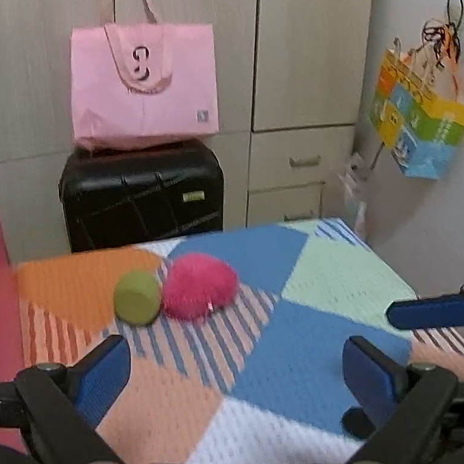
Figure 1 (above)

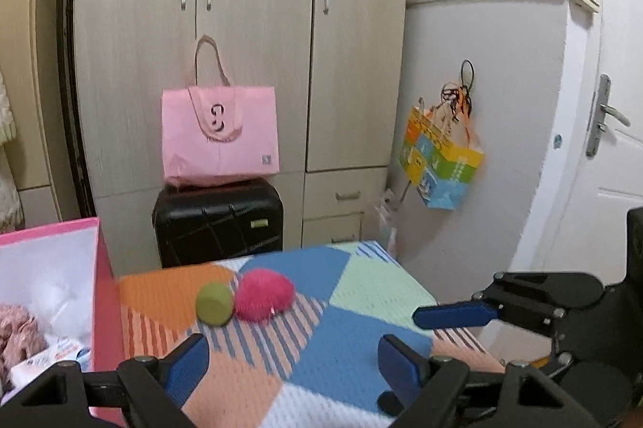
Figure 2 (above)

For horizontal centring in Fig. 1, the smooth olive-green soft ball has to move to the right.
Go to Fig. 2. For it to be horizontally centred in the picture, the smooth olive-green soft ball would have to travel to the right.
